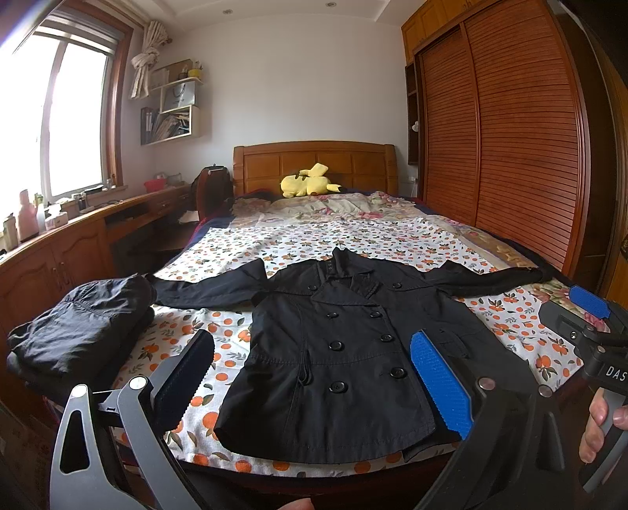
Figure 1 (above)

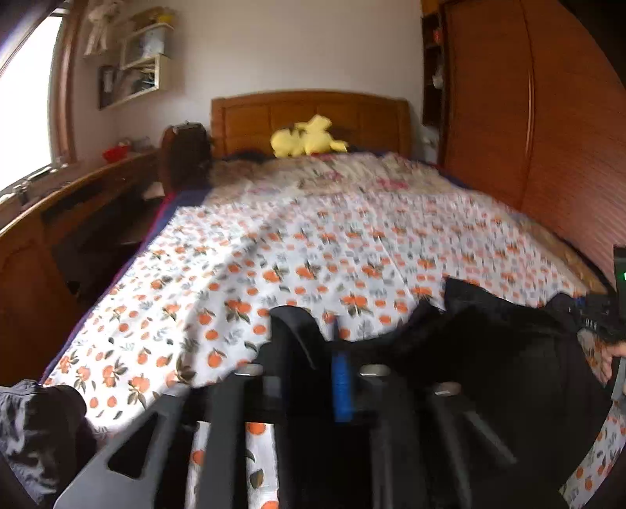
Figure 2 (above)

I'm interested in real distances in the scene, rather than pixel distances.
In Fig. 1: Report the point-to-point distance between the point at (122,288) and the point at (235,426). 40.6 centimeters.
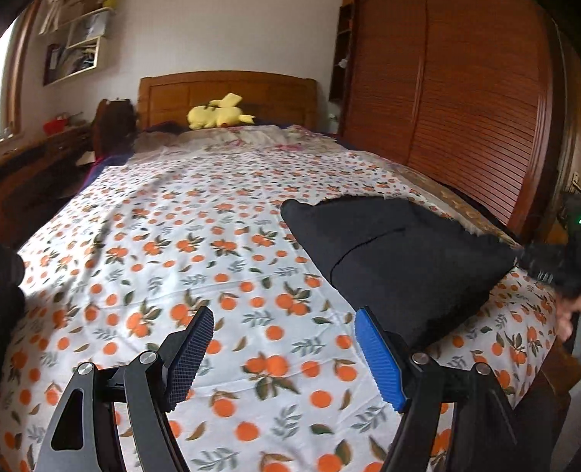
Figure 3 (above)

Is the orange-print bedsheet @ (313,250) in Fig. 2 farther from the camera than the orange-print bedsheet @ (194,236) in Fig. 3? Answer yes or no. Yes.
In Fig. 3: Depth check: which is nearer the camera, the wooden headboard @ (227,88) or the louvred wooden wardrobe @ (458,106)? The louvred wooden wardrobe.
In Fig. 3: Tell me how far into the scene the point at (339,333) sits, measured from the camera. 25.9 centimeters.
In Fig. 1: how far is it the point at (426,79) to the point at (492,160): 103.5 centimeters.
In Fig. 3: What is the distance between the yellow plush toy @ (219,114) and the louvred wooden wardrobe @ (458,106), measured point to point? 148.9 centimeters.
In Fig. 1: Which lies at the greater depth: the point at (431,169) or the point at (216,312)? The point at (431,169).
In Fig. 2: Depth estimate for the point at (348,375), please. 7.6 centimeters.
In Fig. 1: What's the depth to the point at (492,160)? 91.7 centimeters.
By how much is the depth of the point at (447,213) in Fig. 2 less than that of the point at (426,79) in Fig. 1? 58.4 centimeters.
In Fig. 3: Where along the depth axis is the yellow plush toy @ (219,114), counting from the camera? 147.6 centimeters.
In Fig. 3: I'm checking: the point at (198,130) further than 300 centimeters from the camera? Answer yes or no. No.
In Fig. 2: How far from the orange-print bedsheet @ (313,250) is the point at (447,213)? 56.0 centimeters.
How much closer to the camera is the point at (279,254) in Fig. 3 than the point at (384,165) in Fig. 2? 96.4 centimeters.
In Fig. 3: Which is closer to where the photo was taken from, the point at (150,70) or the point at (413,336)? The point at (413,336).
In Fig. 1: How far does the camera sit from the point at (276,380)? 34.6 centimeters.
